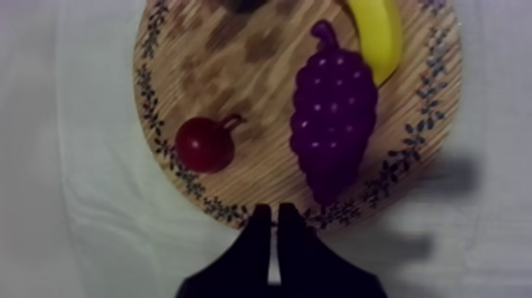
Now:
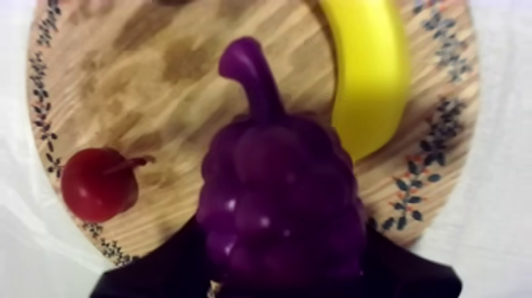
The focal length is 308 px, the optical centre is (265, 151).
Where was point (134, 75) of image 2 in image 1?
[225, 64]
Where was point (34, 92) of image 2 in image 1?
[142, 93]
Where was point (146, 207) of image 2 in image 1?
[241, 160]
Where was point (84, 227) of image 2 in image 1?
[188, 193]
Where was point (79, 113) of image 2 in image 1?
[182, 101]
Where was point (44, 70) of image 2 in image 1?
[150, 75]
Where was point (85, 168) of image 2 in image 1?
[196, 125]
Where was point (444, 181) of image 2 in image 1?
[452, 86]
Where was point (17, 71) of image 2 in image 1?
[122, 85]
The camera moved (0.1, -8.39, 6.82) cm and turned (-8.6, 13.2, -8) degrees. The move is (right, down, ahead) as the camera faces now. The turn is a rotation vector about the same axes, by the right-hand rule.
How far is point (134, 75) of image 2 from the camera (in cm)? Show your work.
Same point in image 1: (225, 64)
Lens distortion: too large to triangulate
Depth ≈ 18.9 cm
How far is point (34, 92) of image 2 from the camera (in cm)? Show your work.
Same point in image 1: (142, 93)
Lens distortion: too large to triangulate
Depth ≈ 20.2 cm
